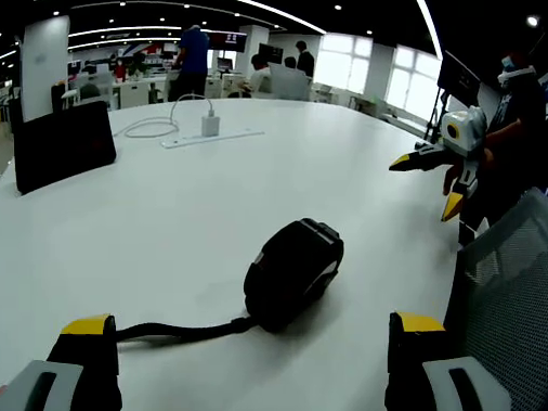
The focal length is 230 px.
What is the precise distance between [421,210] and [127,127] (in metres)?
0.81

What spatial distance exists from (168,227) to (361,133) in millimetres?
932

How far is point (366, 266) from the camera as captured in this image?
0.26 metres

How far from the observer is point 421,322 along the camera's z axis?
0.08 meters

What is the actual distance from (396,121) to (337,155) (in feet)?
10.52

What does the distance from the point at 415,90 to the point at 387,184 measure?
18.017 feet

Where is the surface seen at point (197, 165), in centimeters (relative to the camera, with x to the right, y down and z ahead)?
(-14.3, -7.6, 41.4)

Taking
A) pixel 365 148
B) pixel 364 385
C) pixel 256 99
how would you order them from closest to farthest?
pixel 364 385, pixel 365 148, pixel 256 99

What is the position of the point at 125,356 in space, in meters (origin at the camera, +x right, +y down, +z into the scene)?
(-0.116, 0.120, 0.125)

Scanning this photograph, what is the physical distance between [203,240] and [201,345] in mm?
126

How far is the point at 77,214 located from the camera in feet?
0.79

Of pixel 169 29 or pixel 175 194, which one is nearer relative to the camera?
pixel 175 194

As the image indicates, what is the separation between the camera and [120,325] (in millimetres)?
146

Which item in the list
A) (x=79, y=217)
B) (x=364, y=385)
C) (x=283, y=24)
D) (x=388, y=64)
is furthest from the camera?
(x=283, y=24)

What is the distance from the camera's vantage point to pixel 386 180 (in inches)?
20.45

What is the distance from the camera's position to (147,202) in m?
0.29

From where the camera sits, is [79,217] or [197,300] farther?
[79,217]

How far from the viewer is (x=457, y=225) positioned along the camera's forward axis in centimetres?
40.2

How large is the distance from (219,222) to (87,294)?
0.18 metres

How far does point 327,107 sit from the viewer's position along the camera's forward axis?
158.4 centimetres

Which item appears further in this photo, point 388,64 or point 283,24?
point 283,24

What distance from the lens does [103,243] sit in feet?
0.70

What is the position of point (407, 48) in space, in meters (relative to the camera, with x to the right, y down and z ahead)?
(3.242, -3.740, 3.875)
